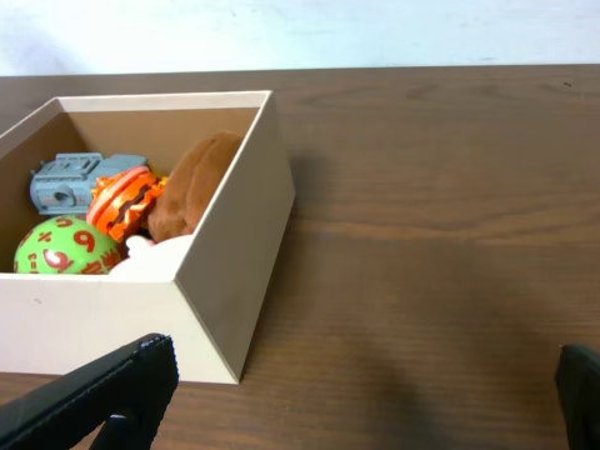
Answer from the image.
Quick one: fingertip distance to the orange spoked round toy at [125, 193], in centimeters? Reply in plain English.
The orange spoked round toy at [125, 193] lies roughly 24.3 centimeters from the fingertips.
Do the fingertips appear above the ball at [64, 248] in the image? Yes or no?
No.
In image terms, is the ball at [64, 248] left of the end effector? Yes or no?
yes
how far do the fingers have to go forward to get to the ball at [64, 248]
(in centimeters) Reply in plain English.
Looking down the gripper's axis, the fingertips are behind the ball at [64, 248] by 16.2 centimeters.
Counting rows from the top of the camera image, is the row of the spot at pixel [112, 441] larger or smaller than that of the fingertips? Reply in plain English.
The row number is larger for the spot at pixel [112, 441].
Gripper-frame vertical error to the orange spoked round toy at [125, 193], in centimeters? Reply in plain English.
The up/down offset of the orange spoked round toy at [125, 193] from the tool axis, in gripper coordinates, is 2.3 centimeters down.
